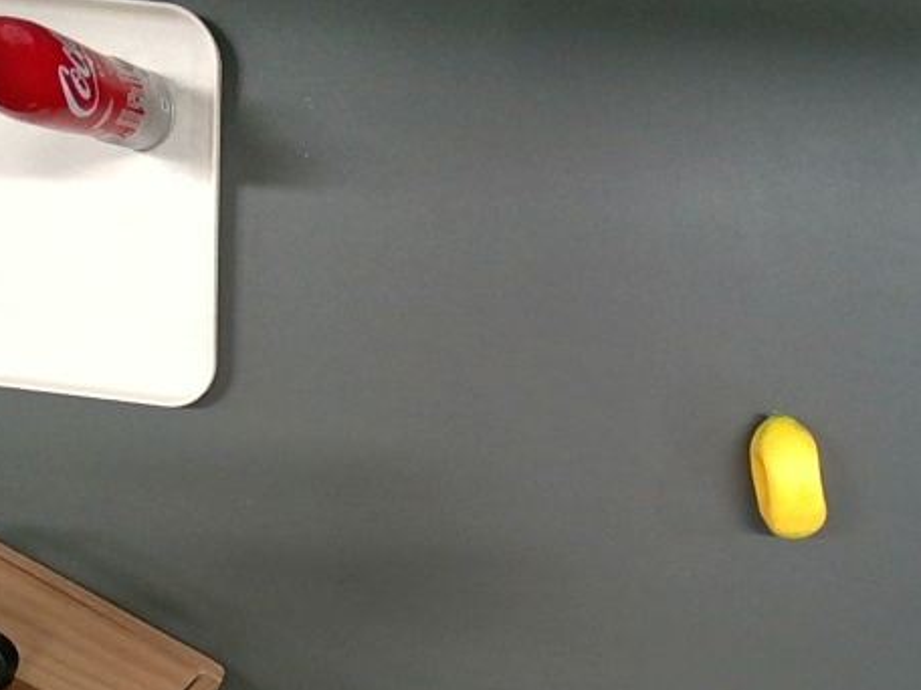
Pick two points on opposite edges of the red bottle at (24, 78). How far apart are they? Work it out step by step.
Actual span ~ 5.0 cm
Edges: (8, 116), (46, 29)
Span in pixels = sqrt((46 - 8)**2 + (116 - 29)**2) = 95 px
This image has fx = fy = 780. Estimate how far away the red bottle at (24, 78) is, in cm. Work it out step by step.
Distance from the camera = focal length * actual span / span in pixels = 780 * 5.0 / 95 = 41.1 cm
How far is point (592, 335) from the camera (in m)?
0.545
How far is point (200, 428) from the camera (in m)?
0.573
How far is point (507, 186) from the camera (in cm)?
52.5
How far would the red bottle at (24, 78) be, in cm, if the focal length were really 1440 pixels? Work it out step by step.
Distance from the camera = focal length * actual span / span in pixels = 1440 * 5.0 / 95 = 75.8 cm
